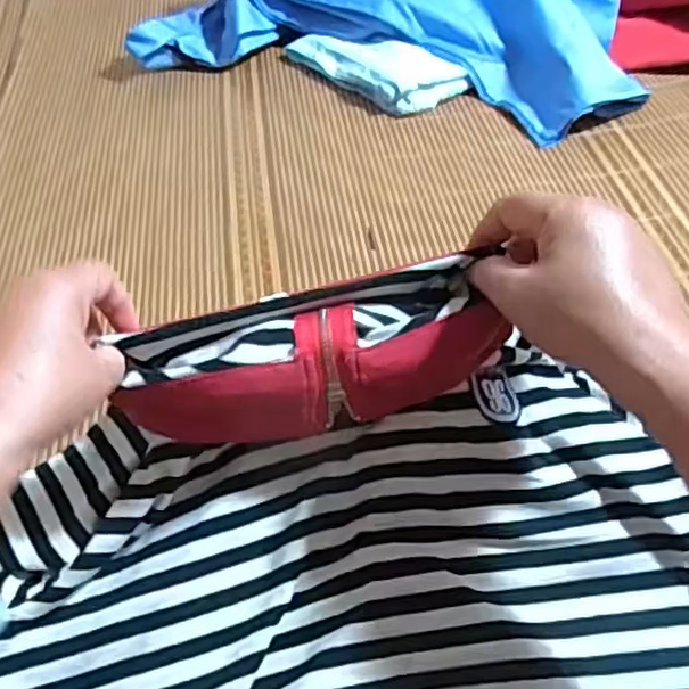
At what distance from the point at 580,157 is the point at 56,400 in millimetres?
564

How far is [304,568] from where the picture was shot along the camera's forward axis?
43.3cm

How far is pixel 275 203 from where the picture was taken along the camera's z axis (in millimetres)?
679

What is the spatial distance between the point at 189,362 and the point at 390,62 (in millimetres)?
515

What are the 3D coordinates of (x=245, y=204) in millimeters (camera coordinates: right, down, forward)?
(-92, -130, 680)

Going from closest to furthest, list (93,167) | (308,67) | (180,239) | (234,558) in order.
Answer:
1. (234,558)
2. (180,239)
3. (93,167)
4. (308,67)

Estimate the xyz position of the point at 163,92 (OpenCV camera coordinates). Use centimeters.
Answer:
(-20.5, -28.5, 82.3)

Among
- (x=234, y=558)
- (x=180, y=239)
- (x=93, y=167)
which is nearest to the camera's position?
(x=234, y=558)

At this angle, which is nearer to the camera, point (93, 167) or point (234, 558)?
point (234, 558)

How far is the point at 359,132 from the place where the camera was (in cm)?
75.2

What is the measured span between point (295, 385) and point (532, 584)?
18.2 cm

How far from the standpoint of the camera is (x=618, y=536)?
0.448 m

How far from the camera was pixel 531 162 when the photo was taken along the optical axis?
708mm

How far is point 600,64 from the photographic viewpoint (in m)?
0.754

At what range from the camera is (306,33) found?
83.1 cm

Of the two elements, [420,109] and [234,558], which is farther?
[420,109]

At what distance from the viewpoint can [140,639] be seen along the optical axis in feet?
1.387

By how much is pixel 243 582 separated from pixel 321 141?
1.513 ft

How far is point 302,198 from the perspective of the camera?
68.1 centimetres

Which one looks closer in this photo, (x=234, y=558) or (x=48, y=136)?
(x=234, y=558)

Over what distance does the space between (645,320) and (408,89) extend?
0.497 metres

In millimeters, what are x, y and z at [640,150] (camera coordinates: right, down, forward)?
(284, -186, 716)

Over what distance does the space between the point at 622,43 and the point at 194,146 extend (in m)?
0.469
